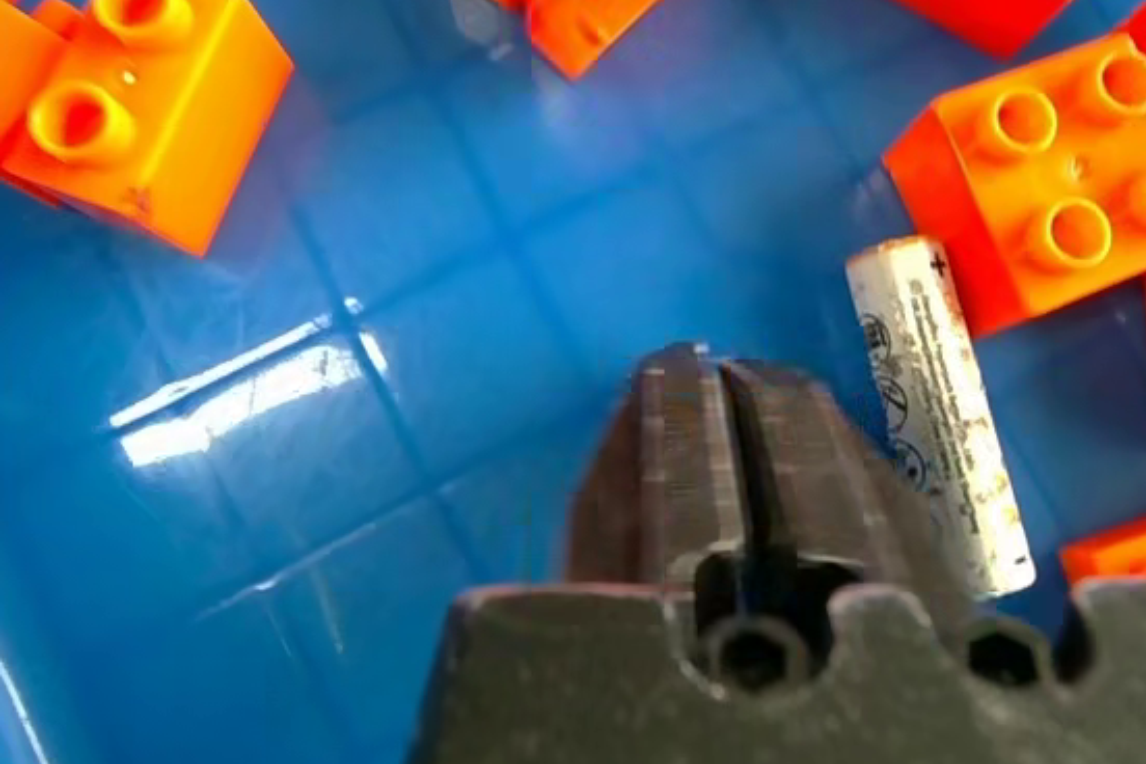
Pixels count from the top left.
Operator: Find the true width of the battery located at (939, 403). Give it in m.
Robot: 0.014
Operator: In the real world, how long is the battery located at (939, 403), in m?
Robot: 0.048
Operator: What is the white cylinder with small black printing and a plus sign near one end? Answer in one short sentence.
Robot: It is a battery.
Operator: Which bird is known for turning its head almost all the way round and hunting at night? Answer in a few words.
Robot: The owl
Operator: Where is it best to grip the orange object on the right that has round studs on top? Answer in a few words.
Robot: By its flat, opposite sides
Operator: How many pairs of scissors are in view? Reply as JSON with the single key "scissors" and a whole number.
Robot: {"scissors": 0}
